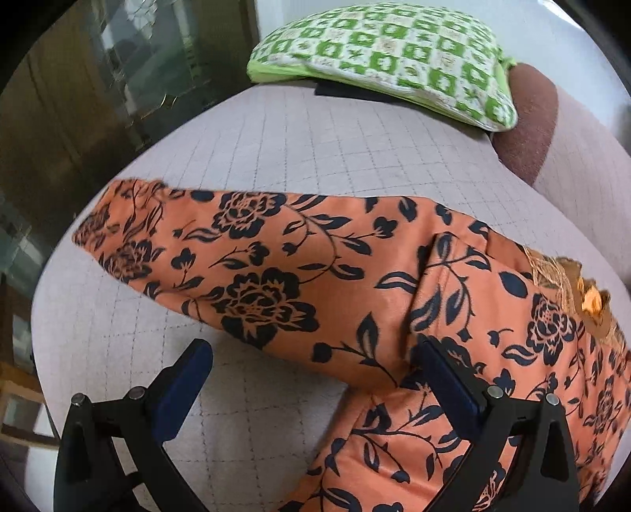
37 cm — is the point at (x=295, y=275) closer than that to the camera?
Yes
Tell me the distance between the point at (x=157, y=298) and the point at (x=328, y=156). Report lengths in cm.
Roughly 24.0 cm
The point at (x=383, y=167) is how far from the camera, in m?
Roughly 0.261 m
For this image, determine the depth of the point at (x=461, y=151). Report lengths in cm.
Roughly 29.6 cm
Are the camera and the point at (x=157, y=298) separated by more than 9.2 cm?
Yes
